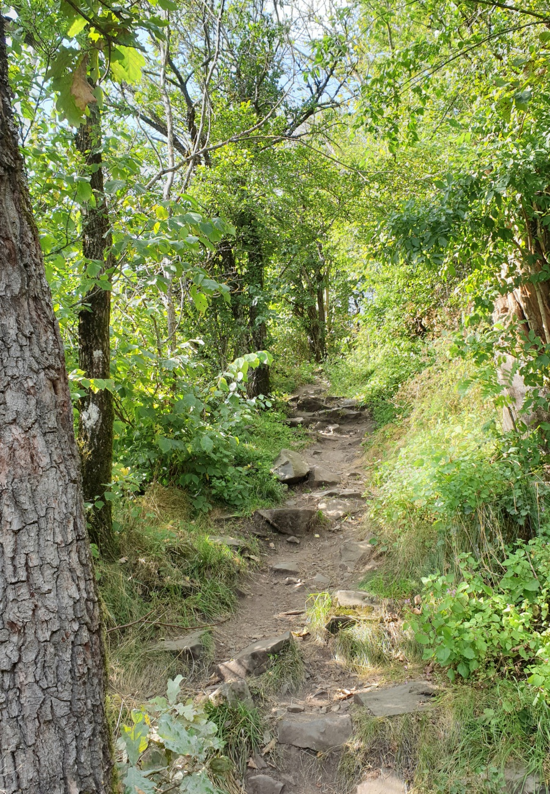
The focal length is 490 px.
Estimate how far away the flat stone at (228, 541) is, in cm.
491.0
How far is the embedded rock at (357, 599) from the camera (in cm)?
396.7
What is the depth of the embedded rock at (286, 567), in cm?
498.8
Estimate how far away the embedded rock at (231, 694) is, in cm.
299.6
